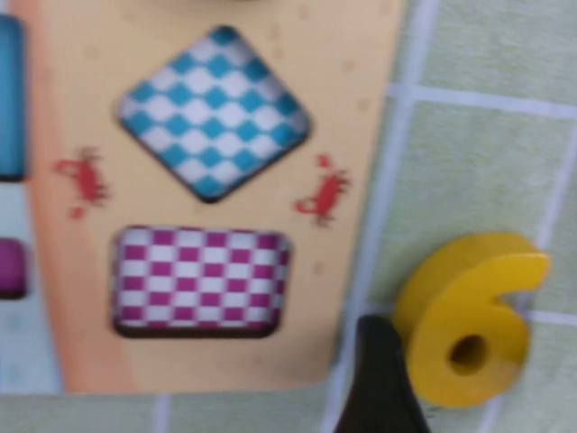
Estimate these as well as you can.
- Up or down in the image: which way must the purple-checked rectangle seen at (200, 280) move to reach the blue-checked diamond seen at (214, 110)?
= up
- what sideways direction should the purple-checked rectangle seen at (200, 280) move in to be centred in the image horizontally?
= right
